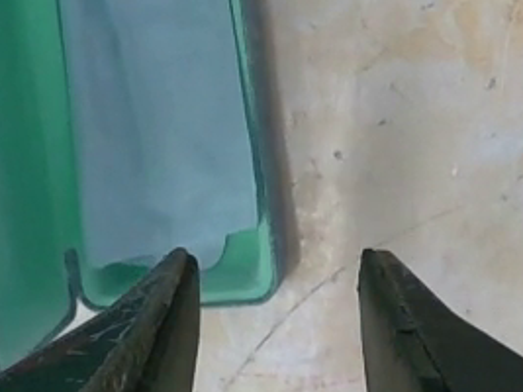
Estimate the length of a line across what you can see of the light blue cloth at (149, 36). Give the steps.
Physical size ~ 5.2 cm
Edges: (64, 45), (232, 28)
Size in pixels = sqrt((232 - 64)**2 + (45 - 28)**2) = 169 px
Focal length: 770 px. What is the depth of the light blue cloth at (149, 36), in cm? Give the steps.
Depth = focal length * physical size / size in pixels = 770 * 5.2 / 169 = 23.7 cm
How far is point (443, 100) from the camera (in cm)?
22.9
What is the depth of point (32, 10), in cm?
22.8
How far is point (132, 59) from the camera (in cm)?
24.0
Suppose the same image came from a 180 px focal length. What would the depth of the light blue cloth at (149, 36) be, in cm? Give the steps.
Depth = focal length * physical size / size in pixels = 180 * 5.2 / 169 = 5.5 cm
